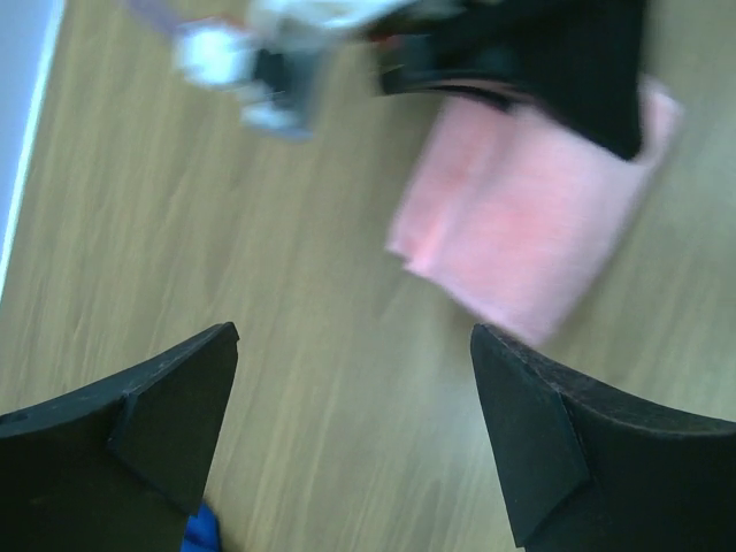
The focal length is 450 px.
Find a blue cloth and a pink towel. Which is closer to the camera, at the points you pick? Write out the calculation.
Blue cloth: at (202, 531), depth ≈ 33.1 cm
Pink towel: at (514, 212), depth ≈ 23.7 cm
Compare the depths: 23.7 < 33.1
Closer to the camera: pink towel
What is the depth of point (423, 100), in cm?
28.0
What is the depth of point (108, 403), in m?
0.083
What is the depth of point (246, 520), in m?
0.331
